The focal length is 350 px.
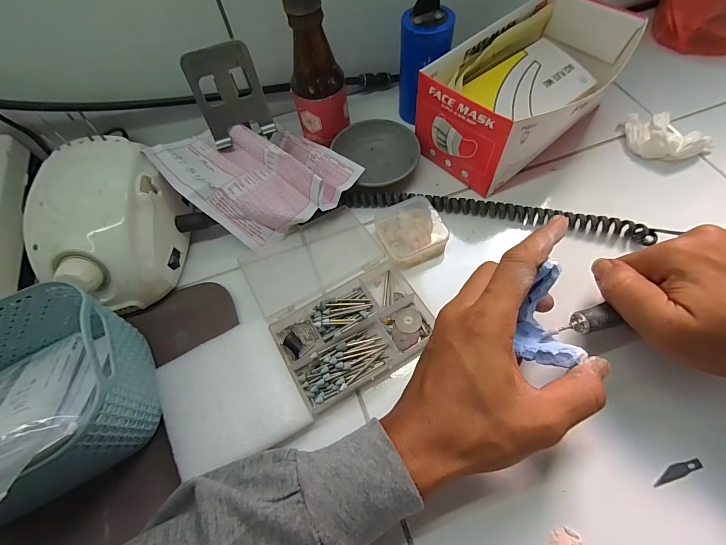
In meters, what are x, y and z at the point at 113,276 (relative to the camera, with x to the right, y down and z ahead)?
(-0.198, 0.003, 0.281)

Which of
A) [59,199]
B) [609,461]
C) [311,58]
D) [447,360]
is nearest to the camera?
[447,360]

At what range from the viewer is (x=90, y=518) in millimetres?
241

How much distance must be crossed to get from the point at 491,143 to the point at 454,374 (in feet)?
0.665

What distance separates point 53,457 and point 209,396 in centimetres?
9.1

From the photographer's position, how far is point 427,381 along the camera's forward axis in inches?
8.51

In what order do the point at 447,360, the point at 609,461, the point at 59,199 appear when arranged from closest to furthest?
1. the point at 447,360
2. the point at 609,461
3. the point at 59,199

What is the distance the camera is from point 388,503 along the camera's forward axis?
0.188m

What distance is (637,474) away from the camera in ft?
0.773

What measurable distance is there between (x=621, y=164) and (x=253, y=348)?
401 millimetres

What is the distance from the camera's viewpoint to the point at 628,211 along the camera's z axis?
14.20 inches

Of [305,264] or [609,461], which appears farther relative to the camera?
[305,264]

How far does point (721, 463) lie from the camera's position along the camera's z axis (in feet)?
0.770

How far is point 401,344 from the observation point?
27.9cm

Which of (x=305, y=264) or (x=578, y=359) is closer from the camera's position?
(x=578, y=359)

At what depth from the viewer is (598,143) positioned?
38.2 centimetres

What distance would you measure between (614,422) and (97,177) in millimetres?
431

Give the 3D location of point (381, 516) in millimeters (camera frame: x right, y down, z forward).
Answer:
(10, 132, 192)

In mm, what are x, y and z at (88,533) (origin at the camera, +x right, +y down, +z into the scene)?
(-184, 175, 237)

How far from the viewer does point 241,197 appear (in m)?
0.318

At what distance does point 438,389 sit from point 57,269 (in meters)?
0.288

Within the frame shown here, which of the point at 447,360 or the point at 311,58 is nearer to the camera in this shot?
the point at 447,360

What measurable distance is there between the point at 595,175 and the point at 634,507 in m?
0.295
